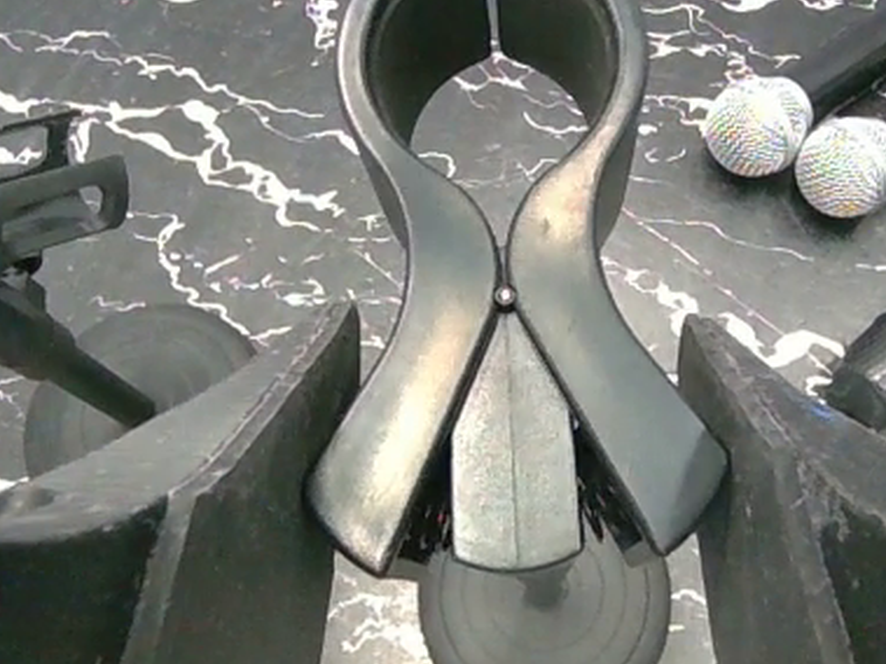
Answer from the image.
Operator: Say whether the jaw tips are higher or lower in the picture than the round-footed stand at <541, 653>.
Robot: The jaw tips are higher in the picture.
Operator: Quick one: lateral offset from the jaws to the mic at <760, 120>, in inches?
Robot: 4.6 in to the right, roughly.
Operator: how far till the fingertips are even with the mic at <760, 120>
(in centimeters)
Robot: Still 25.3 cm.
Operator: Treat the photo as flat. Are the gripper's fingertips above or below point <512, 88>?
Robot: The gripper's fingertips appear below point <512, 88> in the photo.
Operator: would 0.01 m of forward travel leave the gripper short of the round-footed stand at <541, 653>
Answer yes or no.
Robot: yes
